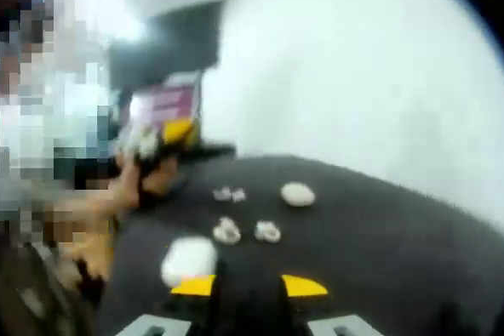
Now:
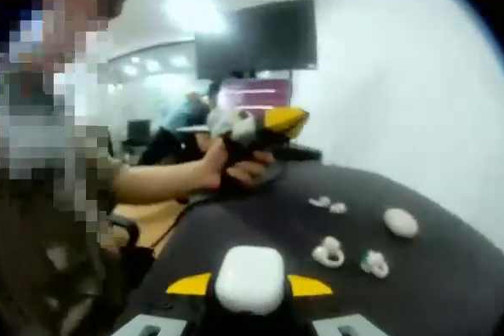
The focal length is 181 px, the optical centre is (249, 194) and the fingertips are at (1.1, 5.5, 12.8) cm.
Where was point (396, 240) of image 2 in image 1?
[291, 209]
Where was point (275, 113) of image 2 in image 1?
[171, 127]
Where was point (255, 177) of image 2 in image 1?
[166, 185]
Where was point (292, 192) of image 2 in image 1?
[199, 190]
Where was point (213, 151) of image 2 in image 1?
[128, 169]
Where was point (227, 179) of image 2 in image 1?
[143, 192]
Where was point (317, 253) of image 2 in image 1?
[218, 234]
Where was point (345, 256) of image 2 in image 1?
[240, 231]
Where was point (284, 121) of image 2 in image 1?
[177, 134]
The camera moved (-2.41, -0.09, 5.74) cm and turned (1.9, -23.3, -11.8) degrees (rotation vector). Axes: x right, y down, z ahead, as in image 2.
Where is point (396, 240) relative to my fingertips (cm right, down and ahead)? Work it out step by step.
In image 1: (291, 209)
Lens distortion: too large to triangulate
Estimated depth ≈ 17.1 cm
Right of the camera ≈ 19.0 cm
Down from the camera ≈ 6.0 cm
From the fingertips = (right, down, depth) - fingertips = (19.0, 6.0, 17.1) - (1.1, 5.5, 12.8) = (17.9, 0.5, 4.3) cm
Between the fingers? no
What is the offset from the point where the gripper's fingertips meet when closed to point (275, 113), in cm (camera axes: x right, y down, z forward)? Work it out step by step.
In image 1: (171, 127)
Lens distortion: too large to triangulate
Estimated depth ≈ 20.0 cm
Right of the camera ≈ 3.1 cm
Down from the camera ≈ -9.7 cm
From the fingertips = (right, down, depth) - fingertips = (3.1, -9.7, 20.0) - (1.1, 5.5, 12.8) = (2.0, -15.2, 7.2) cm
Between the fingers? no
